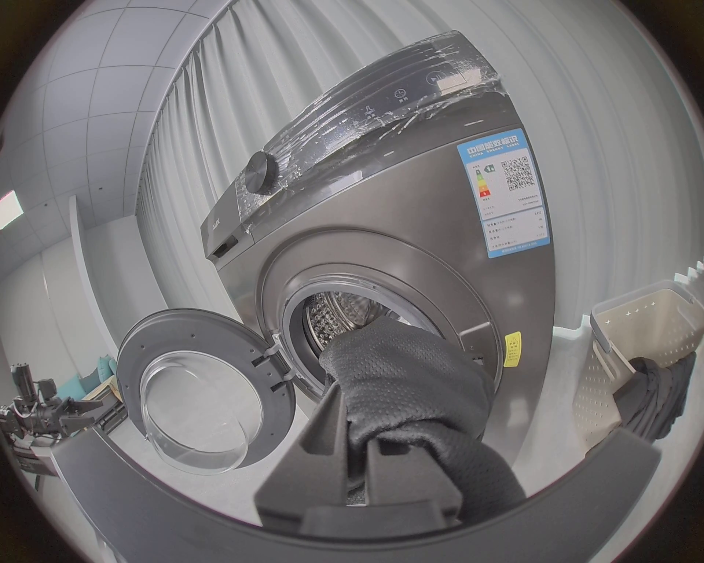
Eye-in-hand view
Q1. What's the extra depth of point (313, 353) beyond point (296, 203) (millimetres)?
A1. 212

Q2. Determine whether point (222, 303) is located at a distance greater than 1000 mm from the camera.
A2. Yes

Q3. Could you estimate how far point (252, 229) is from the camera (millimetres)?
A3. 292

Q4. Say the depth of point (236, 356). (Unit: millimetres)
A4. 357

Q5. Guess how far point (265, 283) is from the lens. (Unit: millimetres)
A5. 351

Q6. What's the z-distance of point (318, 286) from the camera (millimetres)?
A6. 281

